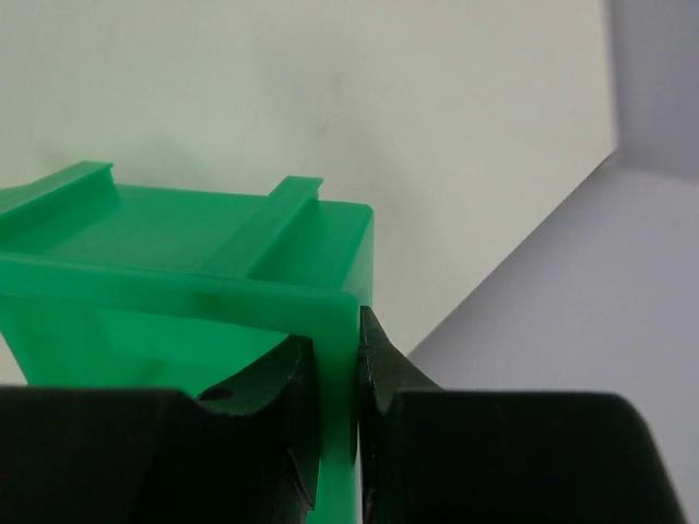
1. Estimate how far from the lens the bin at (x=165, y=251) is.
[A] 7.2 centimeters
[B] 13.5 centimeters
[B] 13.5 centimeters
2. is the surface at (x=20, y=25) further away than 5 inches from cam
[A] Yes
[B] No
[A] Yes
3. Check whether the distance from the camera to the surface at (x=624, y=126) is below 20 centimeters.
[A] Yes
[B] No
[B] No
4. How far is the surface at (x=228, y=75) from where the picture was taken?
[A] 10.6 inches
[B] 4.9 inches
[A] 10.6 inches
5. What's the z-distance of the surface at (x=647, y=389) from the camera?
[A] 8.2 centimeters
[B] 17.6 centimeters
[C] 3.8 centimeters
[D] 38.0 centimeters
[D] 38.0 centimeters
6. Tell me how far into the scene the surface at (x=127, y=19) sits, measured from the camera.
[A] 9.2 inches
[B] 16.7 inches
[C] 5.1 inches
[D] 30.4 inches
[A] 9.2 inches
